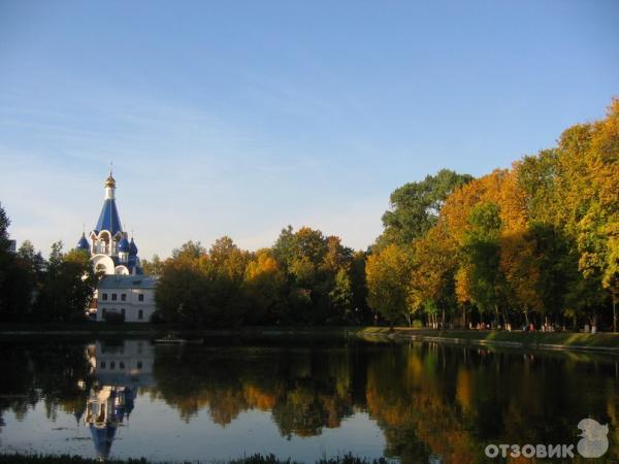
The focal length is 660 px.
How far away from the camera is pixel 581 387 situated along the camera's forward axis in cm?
2883

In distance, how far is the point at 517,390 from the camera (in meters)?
28.8

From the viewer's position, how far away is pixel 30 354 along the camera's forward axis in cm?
4788

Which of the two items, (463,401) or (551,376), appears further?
(551,376)

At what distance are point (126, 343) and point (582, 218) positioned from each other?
42.9 metres

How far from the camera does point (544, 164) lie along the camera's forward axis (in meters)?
56.7

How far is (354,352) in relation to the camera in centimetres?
5359

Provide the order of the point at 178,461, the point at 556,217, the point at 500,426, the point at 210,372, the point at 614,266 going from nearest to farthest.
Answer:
the point at 178,461
the point at 500,426
the point at 210,372
the point at 614,266
the point at 556,217

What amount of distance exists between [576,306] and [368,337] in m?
31.5

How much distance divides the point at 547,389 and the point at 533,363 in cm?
1198

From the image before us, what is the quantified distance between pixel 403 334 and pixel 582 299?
98.8 ft

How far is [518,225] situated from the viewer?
181ft

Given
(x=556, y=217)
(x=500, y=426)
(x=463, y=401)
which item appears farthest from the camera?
(x=556, y=217)

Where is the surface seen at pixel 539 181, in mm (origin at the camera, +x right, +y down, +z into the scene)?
(20002, -4360, 57594)

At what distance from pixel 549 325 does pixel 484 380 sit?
3167 centimetres

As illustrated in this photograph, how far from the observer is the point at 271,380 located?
1323 inches

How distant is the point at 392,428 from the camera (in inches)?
838

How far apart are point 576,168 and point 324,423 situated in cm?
3502

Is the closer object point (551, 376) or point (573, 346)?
point (551, 376)

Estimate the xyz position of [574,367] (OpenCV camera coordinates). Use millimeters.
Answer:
(14763, 7569, 36875)

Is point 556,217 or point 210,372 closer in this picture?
point 210,372

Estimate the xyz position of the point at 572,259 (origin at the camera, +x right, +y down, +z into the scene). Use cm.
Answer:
(1991, 207, 5012)

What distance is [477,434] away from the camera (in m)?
20.2
